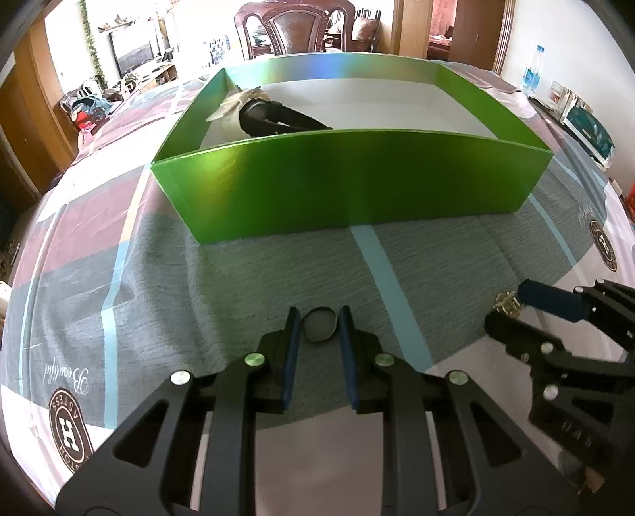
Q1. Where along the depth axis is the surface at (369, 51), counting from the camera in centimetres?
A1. Approx. 178.2 cm.

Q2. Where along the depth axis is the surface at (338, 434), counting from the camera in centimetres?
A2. Approx. 9.5 cm.

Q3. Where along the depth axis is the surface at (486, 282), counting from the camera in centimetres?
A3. Approx. 13.6 cm.

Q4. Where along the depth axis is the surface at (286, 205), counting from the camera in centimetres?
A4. Approx. 13.7 cm.

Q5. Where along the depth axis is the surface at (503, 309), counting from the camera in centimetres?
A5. Approx. 12.0 cm.

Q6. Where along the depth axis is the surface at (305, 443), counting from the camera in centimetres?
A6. Approx. 9.2 cm.

